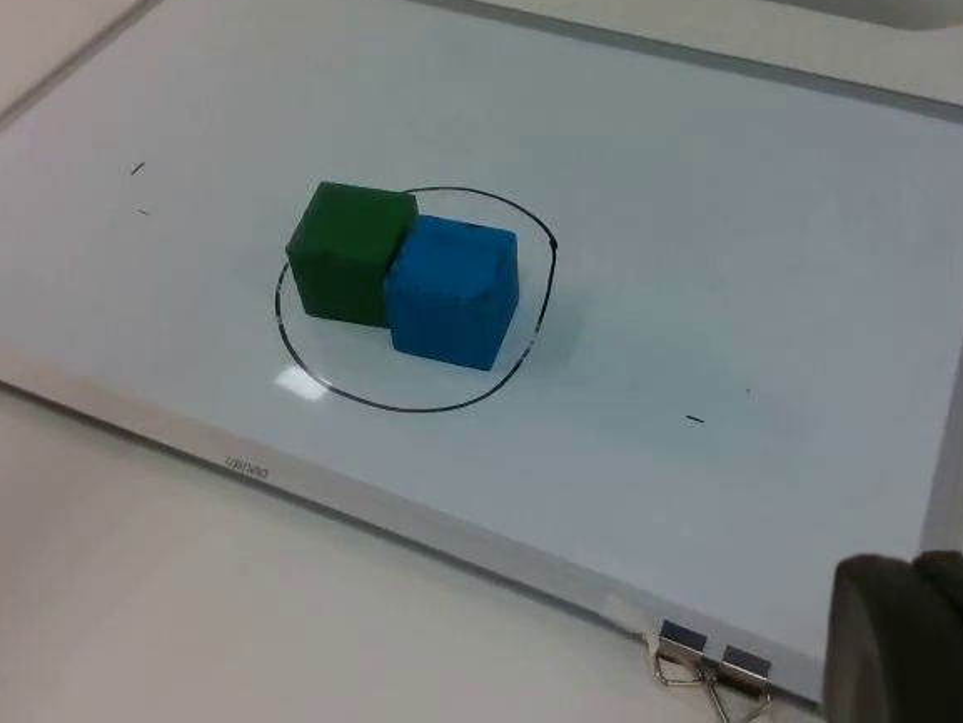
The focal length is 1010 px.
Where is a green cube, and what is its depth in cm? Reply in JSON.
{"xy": [351, 249], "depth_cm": 47.3}
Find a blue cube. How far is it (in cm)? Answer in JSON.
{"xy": [454, 289], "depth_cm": 45.5}
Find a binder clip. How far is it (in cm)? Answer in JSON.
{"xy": [711, 667], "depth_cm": 38.8}
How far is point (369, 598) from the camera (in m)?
0.419
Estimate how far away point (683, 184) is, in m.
0.574
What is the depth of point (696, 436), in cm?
46.1
